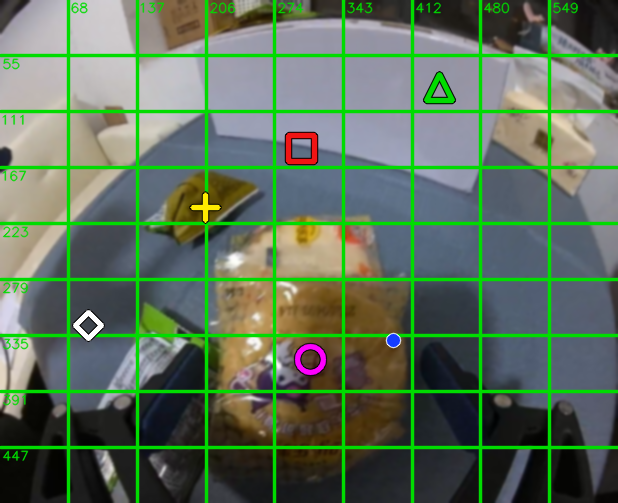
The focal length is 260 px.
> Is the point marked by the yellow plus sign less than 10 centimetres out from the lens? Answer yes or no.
no
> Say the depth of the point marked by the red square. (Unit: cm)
about 23.7 centimetres
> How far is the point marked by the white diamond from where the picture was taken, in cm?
about 13.4 centimetres
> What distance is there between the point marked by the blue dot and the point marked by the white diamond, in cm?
about 19.9 centimetres
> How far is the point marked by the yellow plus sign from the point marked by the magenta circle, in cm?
about 12.1 centimetres
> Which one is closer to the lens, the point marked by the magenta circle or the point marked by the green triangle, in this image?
the point marked by the magenta circle
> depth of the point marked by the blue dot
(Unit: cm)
about 9.2 centimetres
